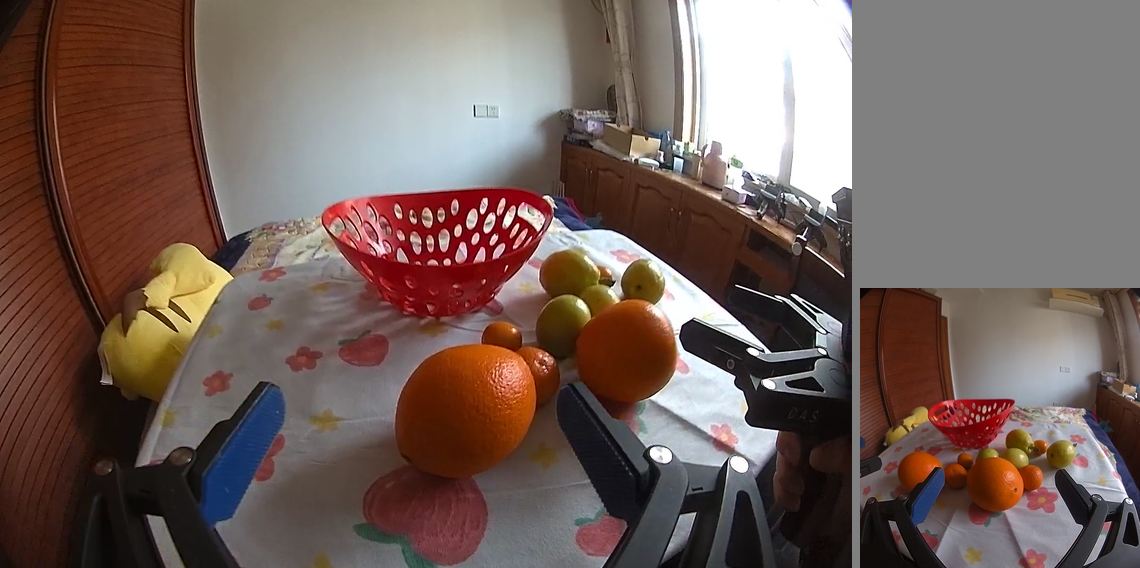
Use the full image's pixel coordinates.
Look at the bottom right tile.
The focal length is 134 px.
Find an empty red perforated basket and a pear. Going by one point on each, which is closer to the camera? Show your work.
Empty red perforated basket: pixel (971, 425), depth ≈ 26.2 cm
Pear: pixel (1061, 453), depth ≈ 23.1 cm
Comparison: 23.1 < 26.2
Answer: pear
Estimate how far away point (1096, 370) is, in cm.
154.7
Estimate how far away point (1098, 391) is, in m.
1.64
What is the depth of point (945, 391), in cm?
130.1
